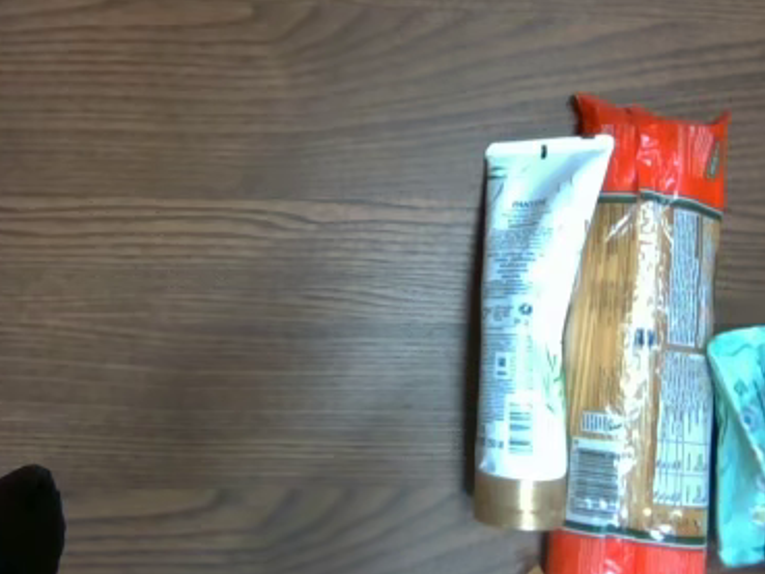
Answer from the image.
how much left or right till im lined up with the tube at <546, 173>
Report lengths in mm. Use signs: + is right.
+78
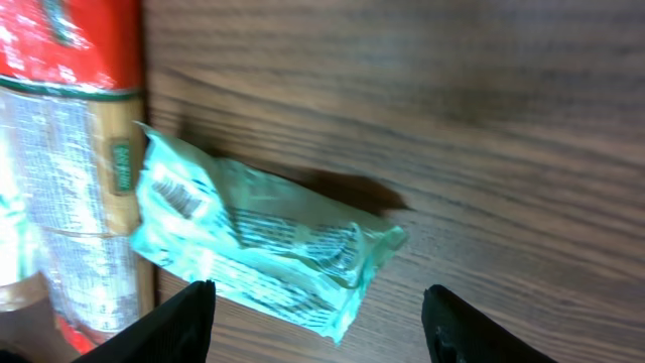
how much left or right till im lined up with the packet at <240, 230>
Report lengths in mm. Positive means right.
-35
